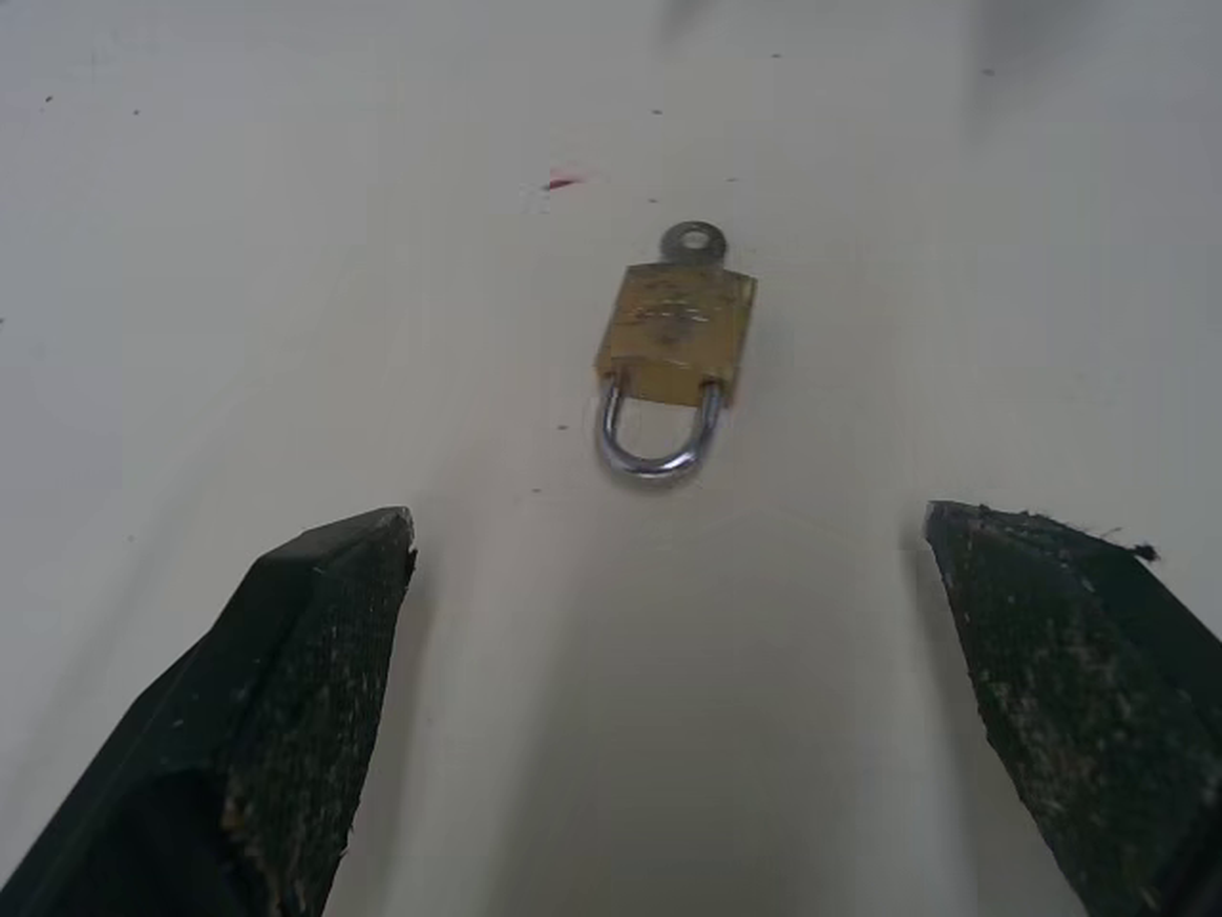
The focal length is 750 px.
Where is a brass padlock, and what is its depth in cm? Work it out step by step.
Position in the image: (676, 329)
Edge pixels: (605, 336), (738, 365)
Apparent size = sqrt((738 - 605)**2 + (365 - 336)**2) = 136 px
True size ~ 2.3 cm
Distance from the camera = focal length * true size / apparent size = 750 * 2.3 / 136 = 12.7 cm
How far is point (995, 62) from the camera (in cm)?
16.6
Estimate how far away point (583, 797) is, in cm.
9.9
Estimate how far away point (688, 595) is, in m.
0.112
